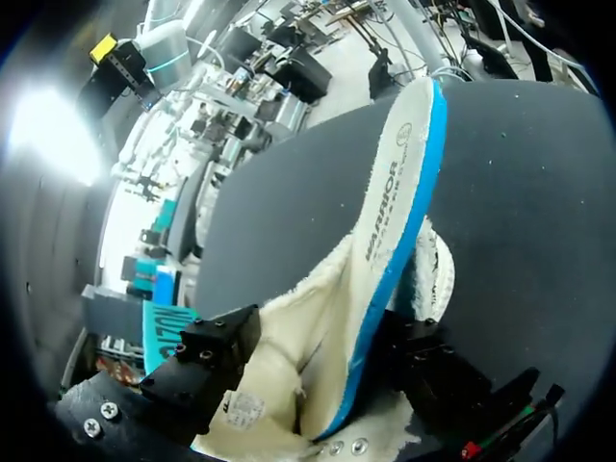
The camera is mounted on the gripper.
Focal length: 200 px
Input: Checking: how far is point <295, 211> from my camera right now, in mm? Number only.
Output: 262
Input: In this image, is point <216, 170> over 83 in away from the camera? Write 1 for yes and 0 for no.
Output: 0
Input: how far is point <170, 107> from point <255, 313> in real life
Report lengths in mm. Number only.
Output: 1757
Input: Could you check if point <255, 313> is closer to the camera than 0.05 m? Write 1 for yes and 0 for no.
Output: 0
